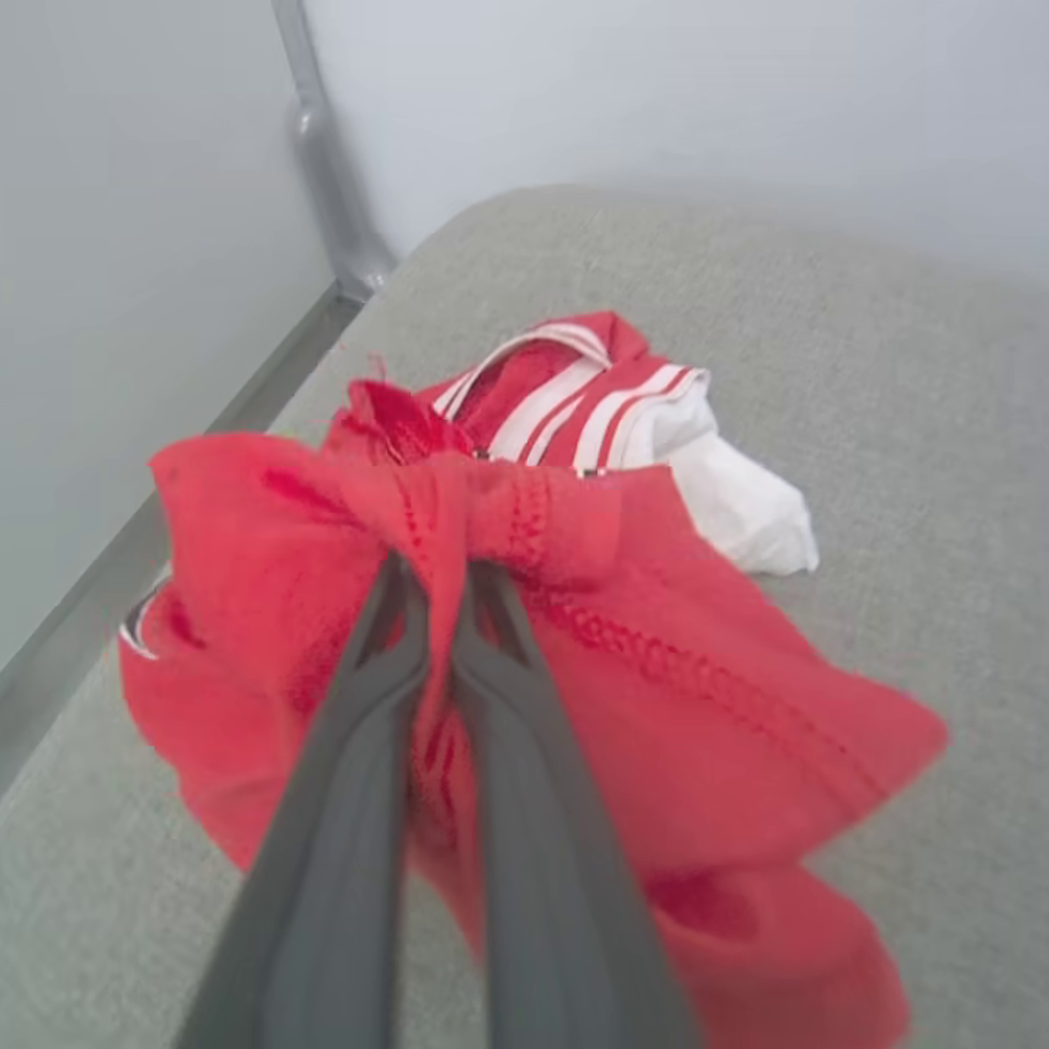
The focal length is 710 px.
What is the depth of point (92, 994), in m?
0.207
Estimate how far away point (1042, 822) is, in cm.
19.2
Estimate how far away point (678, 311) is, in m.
0.315
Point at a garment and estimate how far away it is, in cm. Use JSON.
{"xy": [574, 402], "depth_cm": 26.1}
